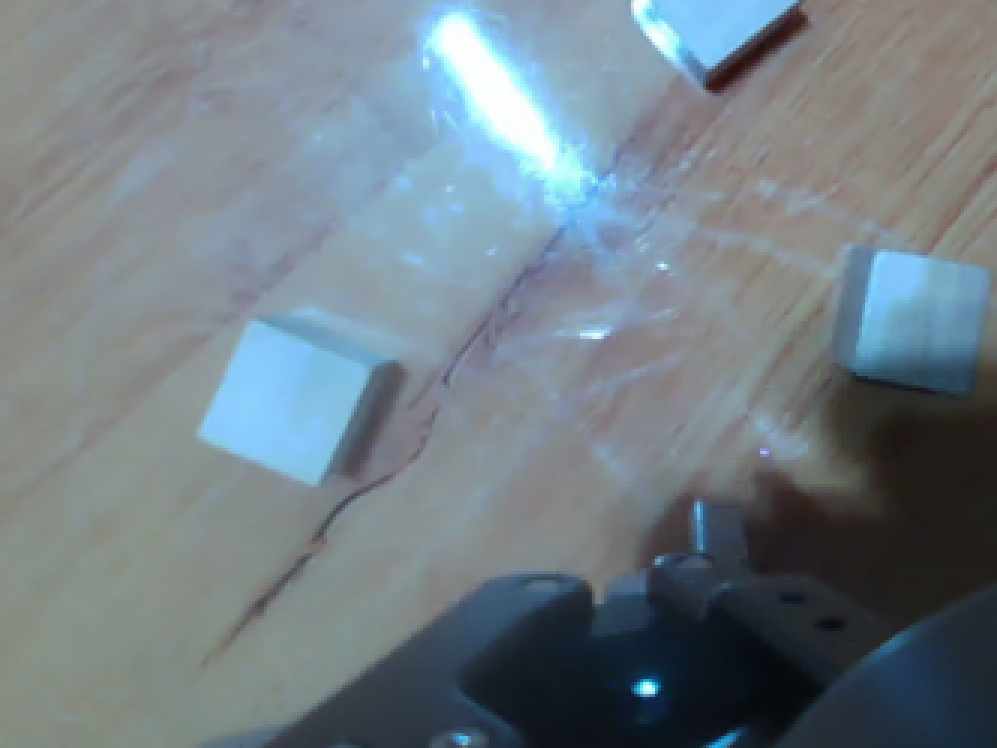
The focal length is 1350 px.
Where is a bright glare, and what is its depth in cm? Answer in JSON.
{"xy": [503, 103], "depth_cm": 34.4}
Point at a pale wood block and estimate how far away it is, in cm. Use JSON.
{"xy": [301, 386], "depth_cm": 31.1}
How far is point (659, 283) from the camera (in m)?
0.344
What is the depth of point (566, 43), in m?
0.345
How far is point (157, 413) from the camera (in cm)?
34.0
